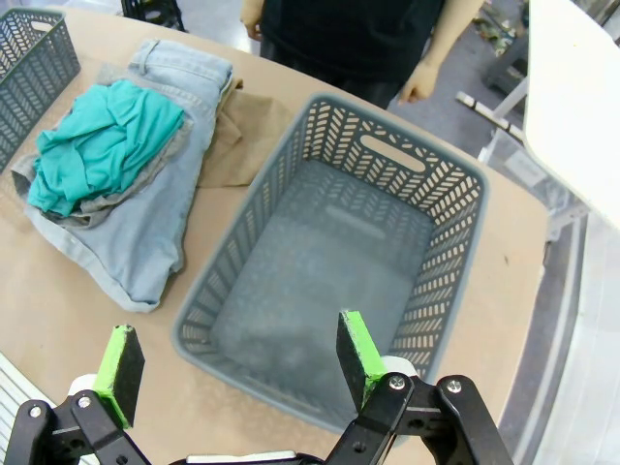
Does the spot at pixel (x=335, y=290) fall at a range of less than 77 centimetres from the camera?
Yes

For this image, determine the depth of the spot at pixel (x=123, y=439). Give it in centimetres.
7.1

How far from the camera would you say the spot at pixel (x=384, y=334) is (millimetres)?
389

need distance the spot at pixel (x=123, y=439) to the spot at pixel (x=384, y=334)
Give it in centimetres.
34.9

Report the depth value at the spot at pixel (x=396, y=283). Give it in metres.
0.409

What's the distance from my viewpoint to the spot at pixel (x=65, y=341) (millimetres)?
352

